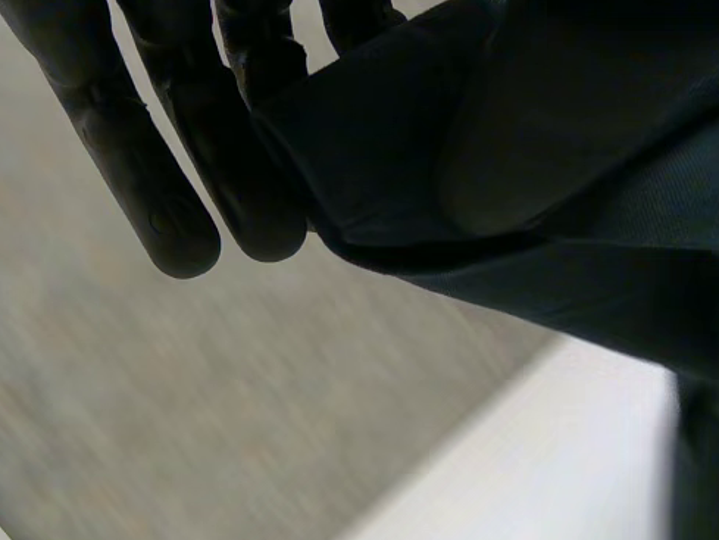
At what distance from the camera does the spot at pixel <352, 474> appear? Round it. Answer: About 72 cm
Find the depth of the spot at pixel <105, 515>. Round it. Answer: About 66 cm
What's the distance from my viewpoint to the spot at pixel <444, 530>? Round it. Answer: About 58 cm
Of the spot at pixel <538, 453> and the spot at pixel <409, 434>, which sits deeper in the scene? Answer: The spot at pixel <409, 434>
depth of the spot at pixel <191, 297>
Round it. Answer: About 69 cm
